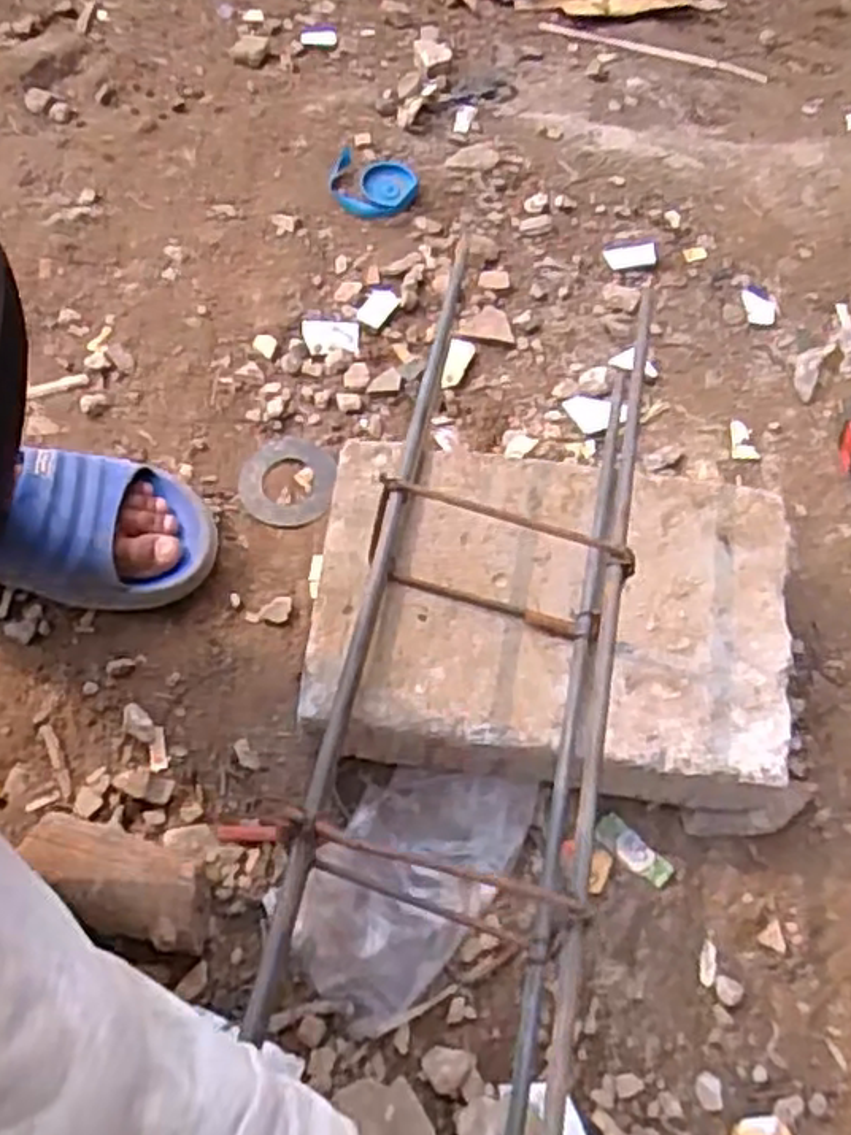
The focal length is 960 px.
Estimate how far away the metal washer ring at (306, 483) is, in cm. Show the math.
Endpoints: (237, 483), (334, 483)
True size ~ 7.4 cm
Apparent size = 334 - 237 = 97 px
Depth = focal length * true size / apparent size = 960 * 7.4 / 97 = 73.2 cm
